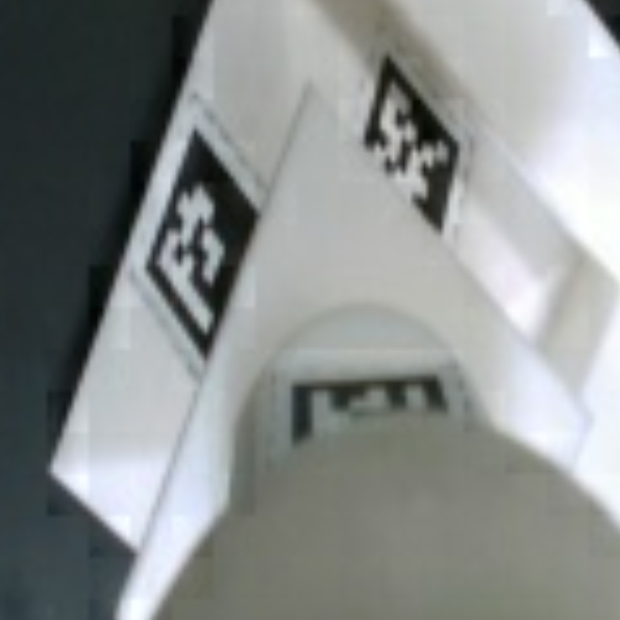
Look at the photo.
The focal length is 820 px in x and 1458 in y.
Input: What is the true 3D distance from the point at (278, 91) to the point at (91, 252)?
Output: ~0.049 m
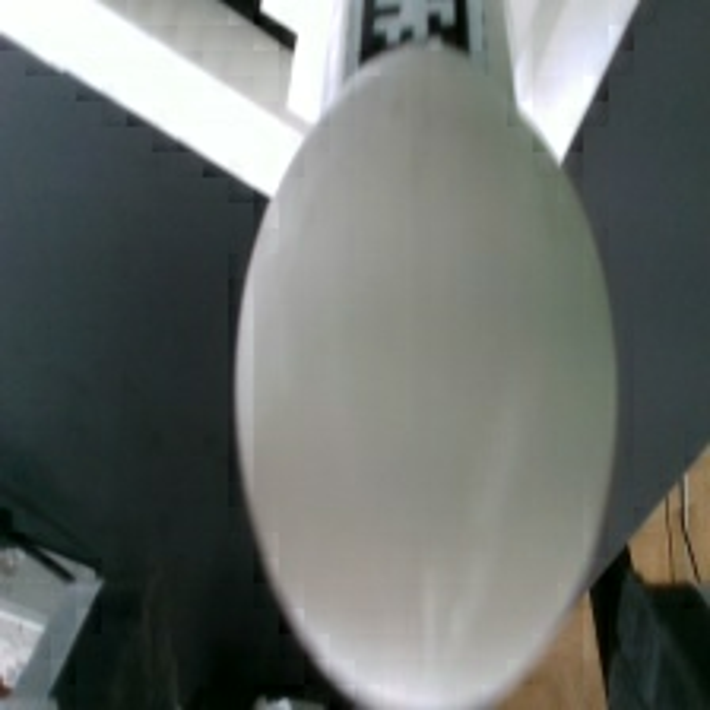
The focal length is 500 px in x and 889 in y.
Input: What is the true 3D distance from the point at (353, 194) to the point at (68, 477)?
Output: ~0.330 m
